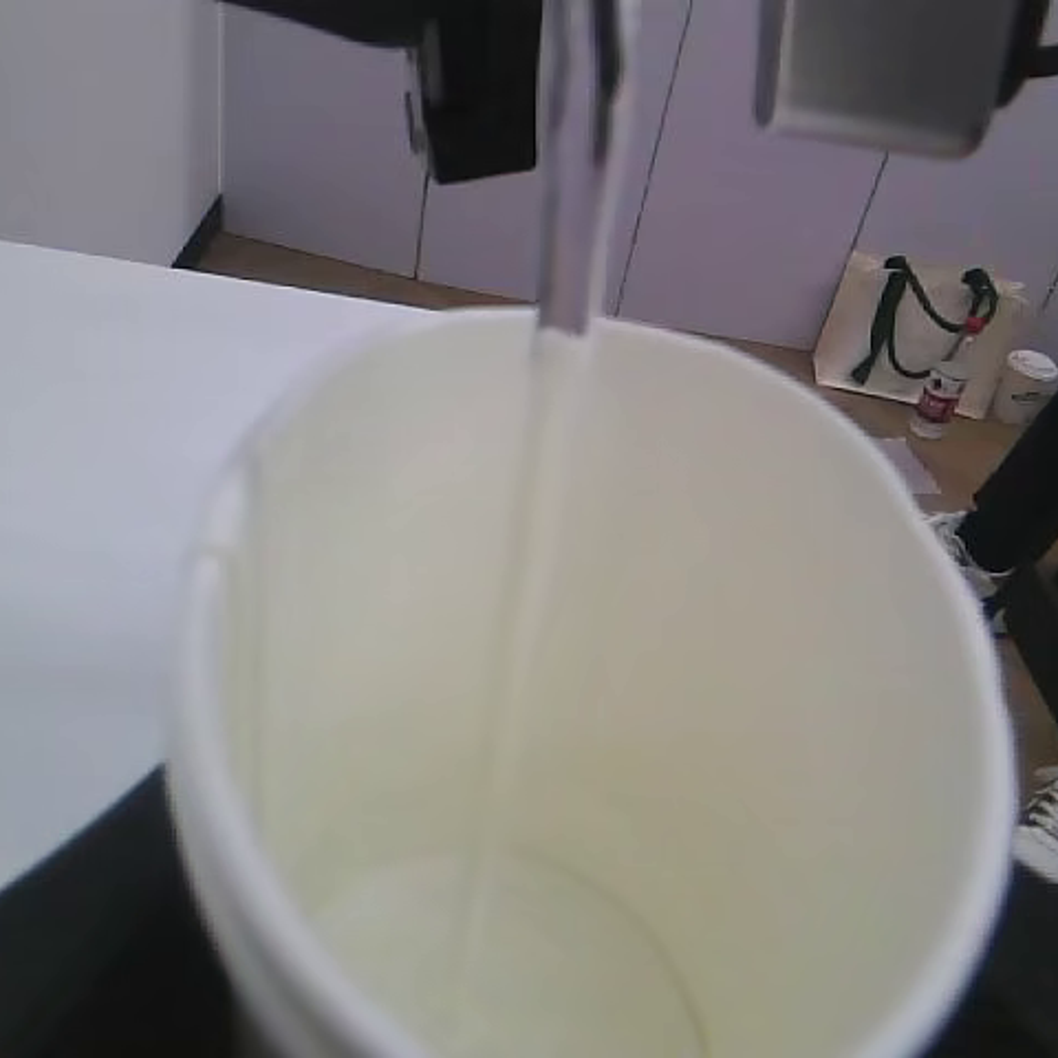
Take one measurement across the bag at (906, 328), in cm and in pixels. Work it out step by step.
Real size ≈ 33.3 cm
Edges: (828, 311), (1007, 350)
Size in the image = √((1007 - 828)² + (350 - 311)²) = 183 px
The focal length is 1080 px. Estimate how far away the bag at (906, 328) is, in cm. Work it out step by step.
Distance = focal length × real size / size in the image = 1080 × 33.3 / 183 = 196.5 cm
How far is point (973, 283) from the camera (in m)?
2.019
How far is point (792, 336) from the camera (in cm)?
213.3
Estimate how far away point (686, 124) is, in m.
1.896
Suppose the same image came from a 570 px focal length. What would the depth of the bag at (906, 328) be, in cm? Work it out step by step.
Distance = focal length × real size / size in the image = 570 × 33.3 / 183 = 103.7 cm
